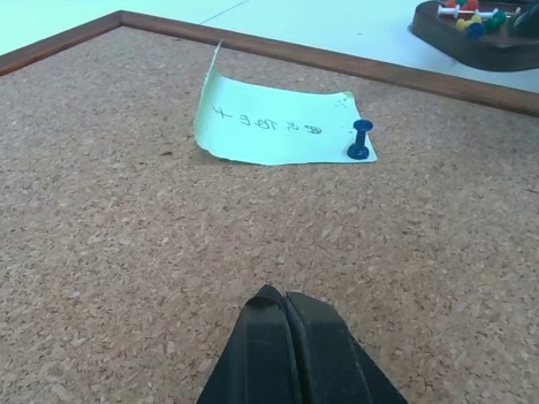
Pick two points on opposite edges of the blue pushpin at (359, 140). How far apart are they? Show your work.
Physical size ≈ 1.6 cm
Opposite edges: (357, 159), (362, 118)
Size in the image = √((362 - 357)² + (159 - 118)²) = 41 px
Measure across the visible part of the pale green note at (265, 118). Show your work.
Physical size ≈ 7.8 cm
Opposite edges: (201, 96), (376, 156)
Size in the image = √((376 - 201)² + (156 - 96)²) = 185 px
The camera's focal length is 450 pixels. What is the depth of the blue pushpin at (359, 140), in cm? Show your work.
Distance from the camera = focal length · physical size / size in the image = 450 · 1.6 / 41 = 17.6 cm
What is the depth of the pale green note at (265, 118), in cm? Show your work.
Distance from the camera = focal length · physical size / size in the image = 450 · 7.8 / 185 = 19.0 cm
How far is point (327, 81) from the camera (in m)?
0.232
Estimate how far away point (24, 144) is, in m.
0.190
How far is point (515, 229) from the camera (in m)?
0.147
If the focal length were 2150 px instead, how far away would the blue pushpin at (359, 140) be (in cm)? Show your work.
Distance from the camera = focal length · physical size / size in the image = 2150 · 1.6 / 41 = 83.9 cm
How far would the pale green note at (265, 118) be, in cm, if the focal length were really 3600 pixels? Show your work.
Distance from the camera = focal length · physical size / size in the image = 3600 · 7.8 / 185 = 151.8 cm
